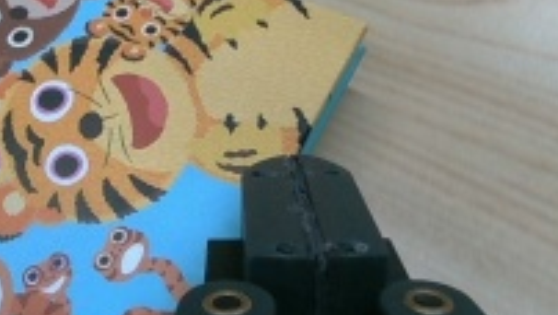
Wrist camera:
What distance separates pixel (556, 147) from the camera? 136 mm
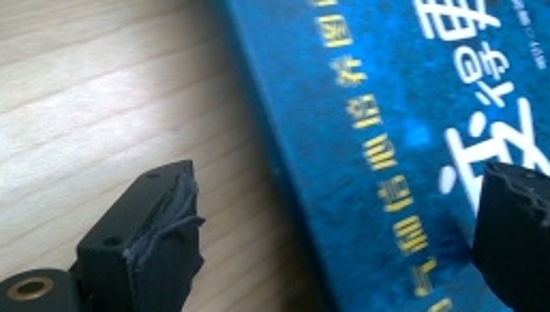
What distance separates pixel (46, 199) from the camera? 93 mm
